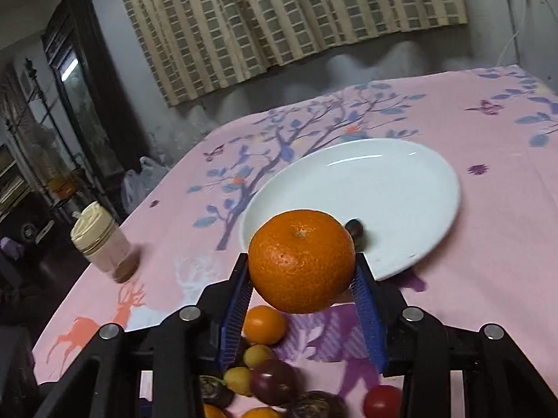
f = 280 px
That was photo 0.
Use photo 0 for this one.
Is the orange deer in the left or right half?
Left.
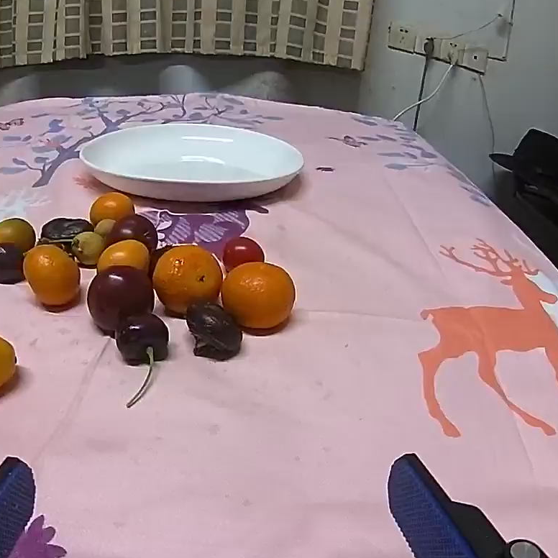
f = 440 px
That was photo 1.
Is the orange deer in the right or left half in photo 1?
Right.
